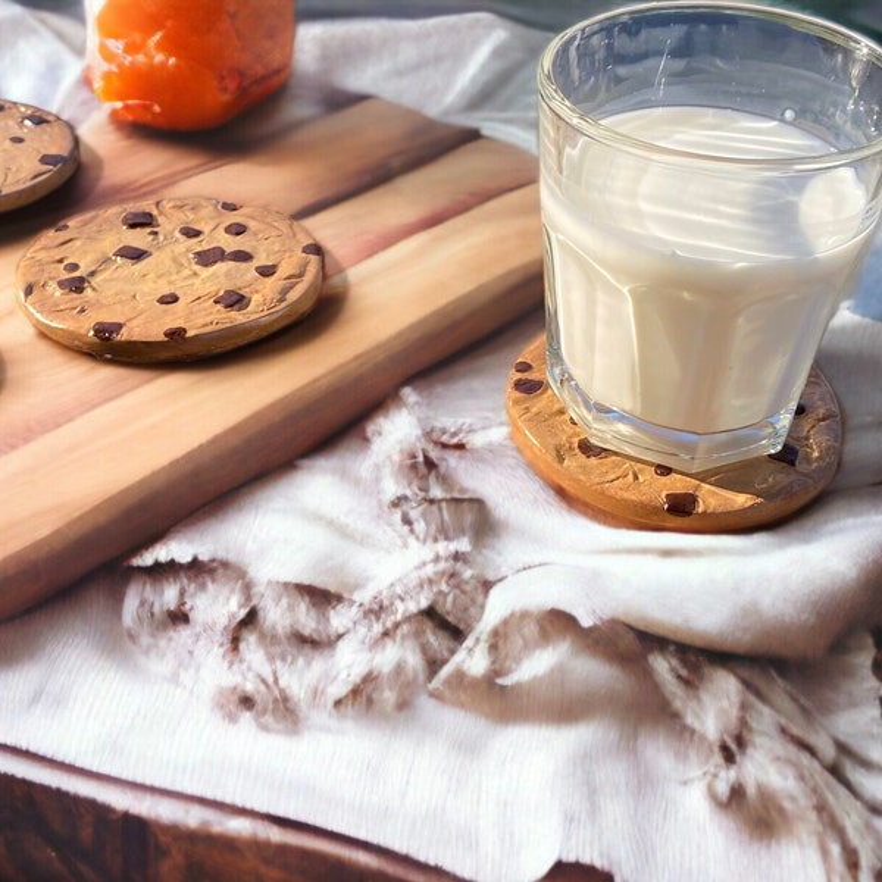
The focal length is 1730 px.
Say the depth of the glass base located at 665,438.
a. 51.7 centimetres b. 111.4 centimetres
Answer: a
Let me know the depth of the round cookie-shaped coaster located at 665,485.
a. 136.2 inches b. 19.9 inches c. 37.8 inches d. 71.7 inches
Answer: b
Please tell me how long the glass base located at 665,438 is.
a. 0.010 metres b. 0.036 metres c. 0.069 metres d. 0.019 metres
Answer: c
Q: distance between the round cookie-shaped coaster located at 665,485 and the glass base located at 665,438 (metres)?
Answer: 0.017 metres
